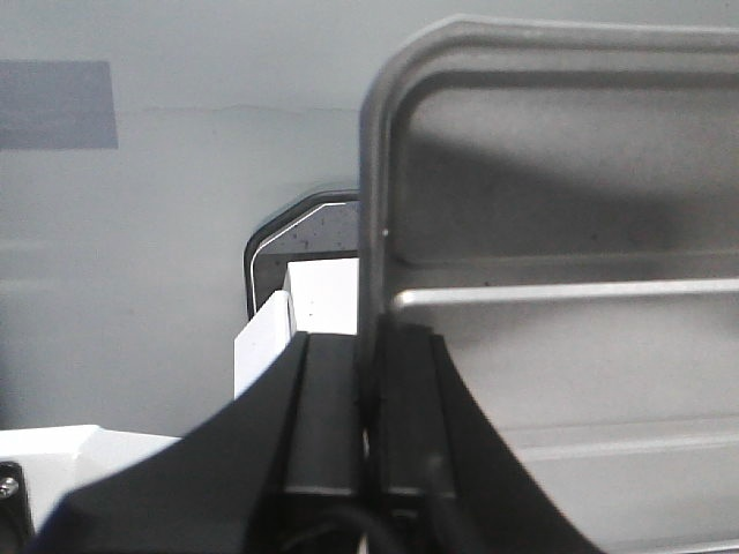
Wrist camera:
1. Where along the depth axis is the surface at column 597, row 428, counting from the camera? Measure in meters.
The depth is 0.162 meters.
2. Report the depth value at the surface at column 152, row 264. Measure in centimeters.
About 99.2 centimeters from the camera.
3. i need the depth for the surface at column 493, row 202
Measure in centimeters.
About 13.5 centimeters from the camera.
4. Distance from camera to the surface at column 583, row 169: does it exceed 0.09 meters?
yes
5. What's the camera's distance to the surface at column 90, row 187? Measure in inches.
37.6 inches or so.
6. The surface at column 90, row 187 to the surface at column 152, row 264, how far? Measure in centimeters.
Estimated: 16.2 centimeters.
